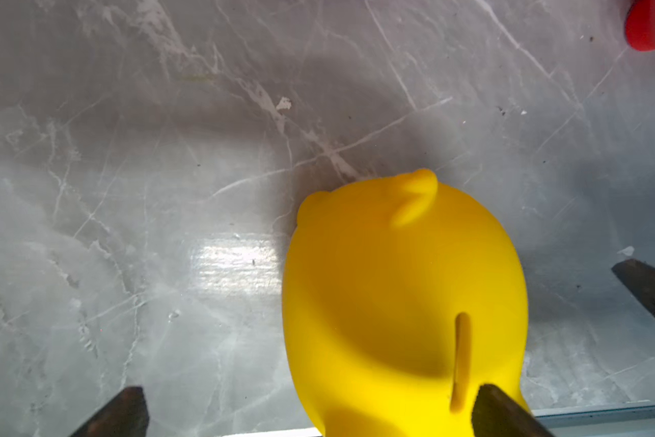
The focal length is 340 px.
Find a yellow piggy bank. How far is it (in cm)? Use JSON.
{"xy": [400, 324], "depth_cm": 10.5}
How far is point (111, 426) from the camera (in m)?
0.077
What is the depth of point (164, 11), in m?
0.156
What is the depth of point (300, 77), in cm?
17.2
